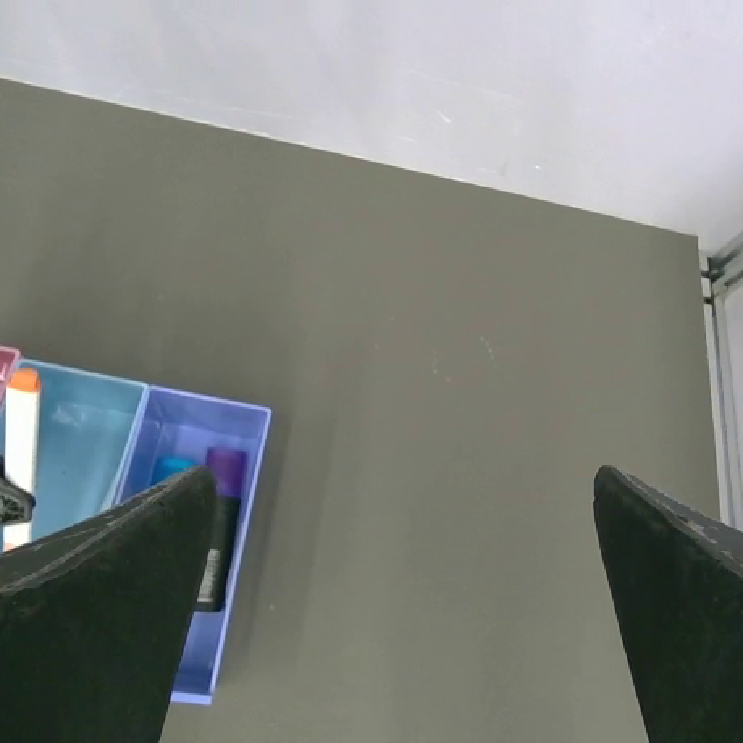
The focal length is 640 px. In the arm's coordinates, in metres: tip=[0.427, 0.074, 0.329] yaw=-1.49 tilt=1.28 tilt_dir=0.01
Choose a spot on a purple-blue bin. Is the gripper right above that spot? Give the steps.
Purple-blue bin: pixel (184, 423)
Where the gripper would land: (308, 596)
Offset right in the image ≈ -0.092 m
Offset up in the image ≈ 0.110 m
Image right, in the arm's axes = (cos(yaw), sin(yaw)) = (cos(-1.49), sin(-1.49)) = (0.081, -0.997)
Image up, in the arm's axes = (-sin(yaw), cos(yaw)) = (0.997, 0.081)
Move = offset right × image right + offset up × image up = -0.092 × (0.081, -0.997) + 0.110 × (0.997, 0.081) = (0.102, 0.101) m
New position = tip + move = (0.427, 0.074) + (0.102, 0.101) = (0.529, 0.175) m
Distance to move = √(0.102² + 0.101²) = 0.144 m
Lined up (within 0.02 m)? 0.144 ≥ 0.02, so no
